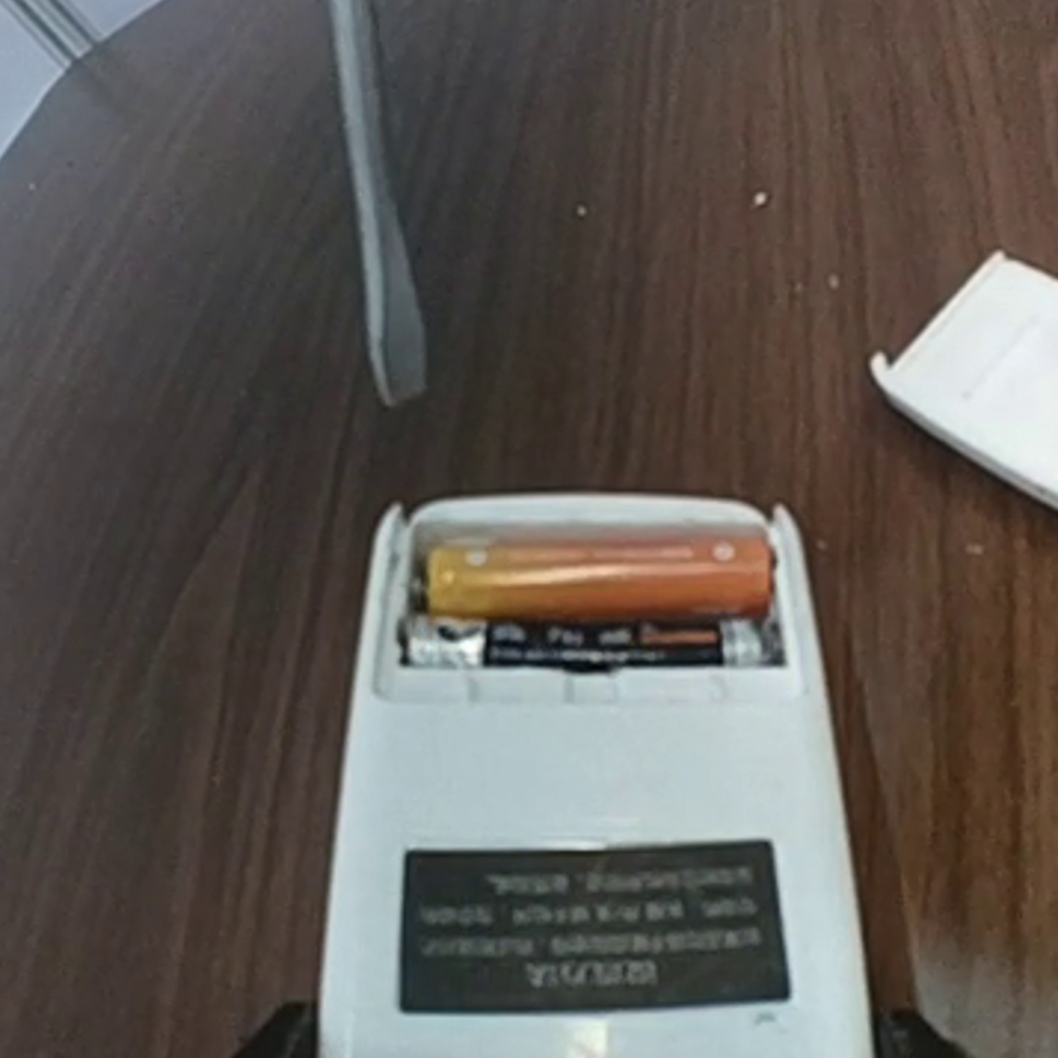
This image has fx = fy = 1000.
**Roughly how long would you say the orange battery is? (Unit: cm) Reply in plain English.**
Approximately 4.1 centimetres.

